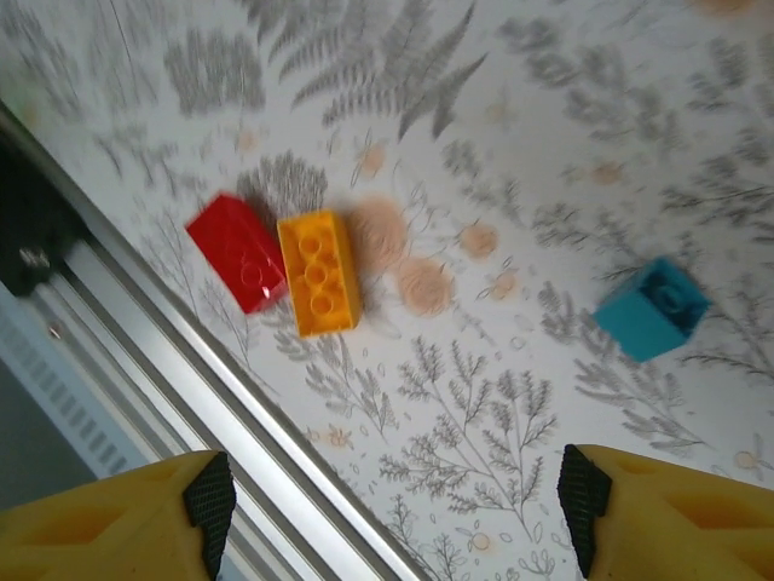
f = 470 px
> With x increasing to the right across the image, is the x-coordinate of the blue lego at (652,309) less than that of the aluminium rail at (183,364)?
No
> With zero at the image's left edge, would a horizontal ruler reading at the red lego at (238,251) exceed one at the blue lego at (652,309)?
No
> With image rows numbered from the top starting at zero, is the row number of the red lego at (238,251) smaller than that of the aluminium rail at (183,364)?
Yes
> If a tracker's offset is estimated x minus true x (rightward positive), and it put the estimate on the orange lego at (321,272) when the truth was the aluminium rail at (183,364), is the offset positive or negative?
Positive
